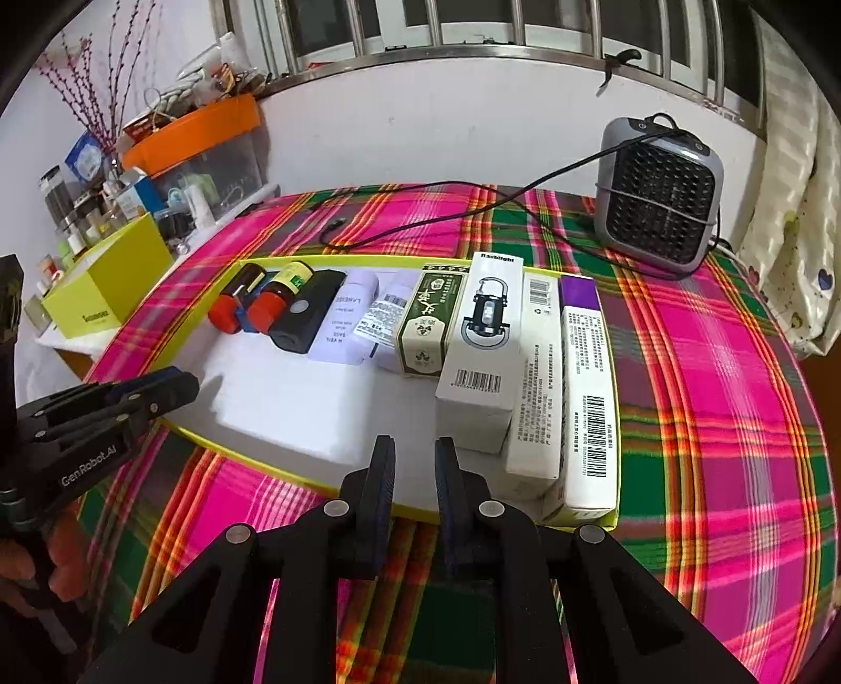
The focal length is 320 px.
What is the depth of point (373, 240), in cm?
29.9
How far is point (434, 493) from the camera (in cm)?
14.1
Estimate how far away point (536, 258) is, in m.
0.26
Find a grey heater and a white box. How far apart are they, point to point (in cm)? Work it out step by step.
Grey heater: at (658, 195), depth ≈ 19.1 cm
White box: at (477, 390), depth ≈ 12.4 cm
Offset across the image ≈ 23.5 cm
Depth offset = 19.1 − 12.4 = 6.7 cm
Distance = √(offset across the image² + depth offset²) = √(23.5² + 6.7²) = 24.4 cm
